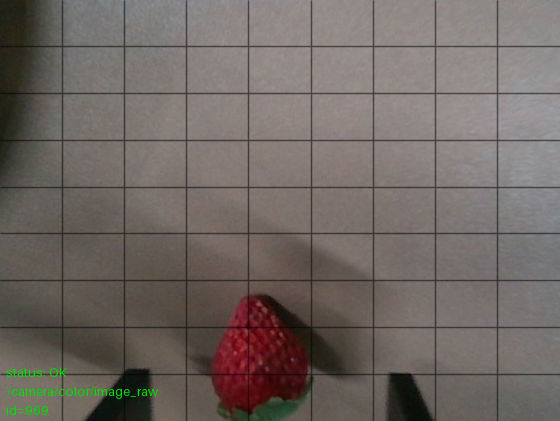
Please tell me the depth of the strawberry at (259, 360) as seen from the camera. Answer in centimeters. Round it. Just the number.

15

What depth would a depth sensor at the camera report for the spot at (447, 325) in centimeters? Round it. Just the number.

16

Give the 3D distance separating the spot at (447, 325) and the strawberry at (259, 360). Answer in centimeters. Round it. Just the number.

6

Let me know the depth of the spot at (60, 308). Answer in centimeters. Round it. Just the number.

17

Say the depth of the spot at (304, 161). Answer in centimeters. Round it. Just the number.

15

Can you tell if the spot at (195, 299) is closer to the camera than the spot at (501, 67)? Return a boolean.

False

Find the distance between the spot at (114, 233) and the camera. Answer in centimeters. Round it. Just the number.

16

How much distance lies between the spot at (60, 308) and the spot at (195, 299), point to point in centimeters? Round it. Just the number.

4

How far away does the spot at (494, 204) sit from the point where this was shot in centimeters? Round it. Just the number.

15

